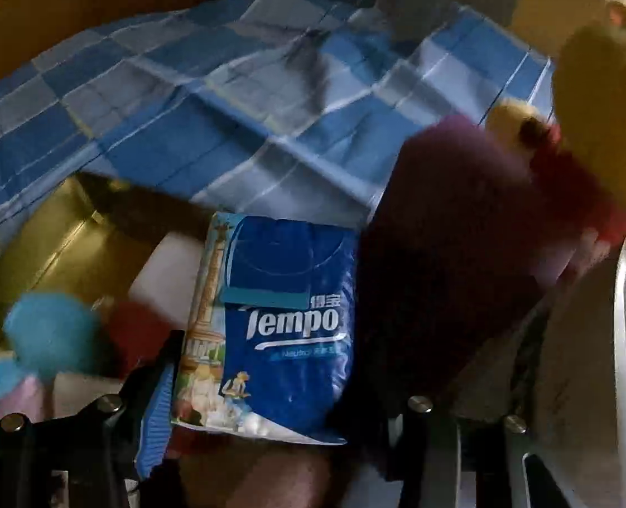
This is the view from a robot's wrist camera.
(1) Camera-to-spot at (82, 314) range? I need it in centimeters.
Solution: 16.8 centimeters
(2) How far is the spot at (39, 146) from me, looking through this camera? I need it in centimeters.
Solution: 31.5 centimeters
(3) distance camera the spot at (4, 188)
I need it in centimeters.
Solution: 27.5 centimeters
(4) i need the depth for the spot at (46, 88)
I need it in centimeters.
Solution: 39.3 centimeters
(5) What's the straight distance from the spot at (46, 88) over to the spot at (480, 258)? I need it in centimeters.
Solution: 63.6 centimeters
(6) Say whether the spot at (71, 332) is located less than 34 centimeters from the camera that shot this. (yes/no)
Solution: yes
